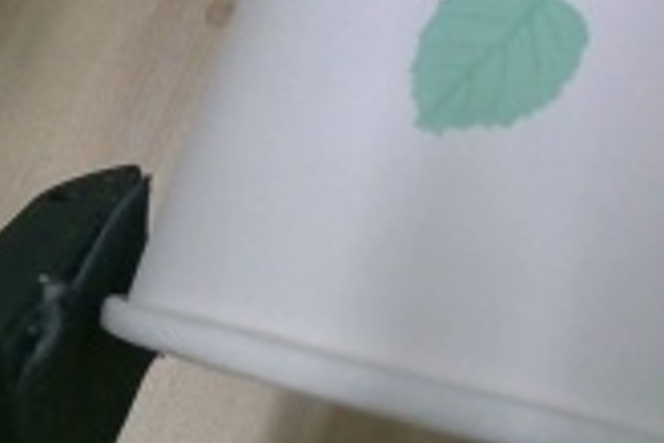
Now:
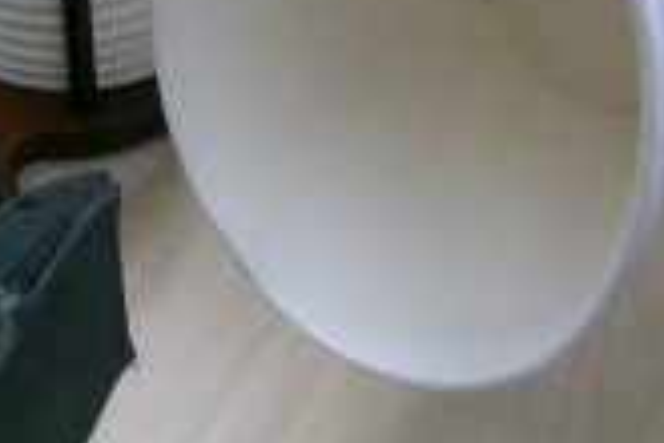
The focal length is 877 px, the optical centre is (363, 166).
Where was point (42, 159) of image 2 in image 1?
out of view
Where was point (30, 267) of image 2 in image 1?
on the gripper
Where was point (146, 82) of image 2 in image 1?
out of view
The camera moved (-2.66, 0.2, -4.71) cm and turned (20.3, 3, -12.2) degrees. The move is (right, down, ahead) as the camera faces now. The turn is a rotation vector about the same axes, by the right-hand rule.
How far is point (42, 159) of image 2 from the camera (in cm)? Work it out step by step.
Same point in image 1: out of view, so can't triangulate
Depth by eye ≈ 22.4 cm
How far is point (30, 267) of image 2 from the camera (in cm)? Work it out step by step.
Same point in image 1: it moves with the camera, so can't triangulate
Depth by eye ≈ 7.5 cm
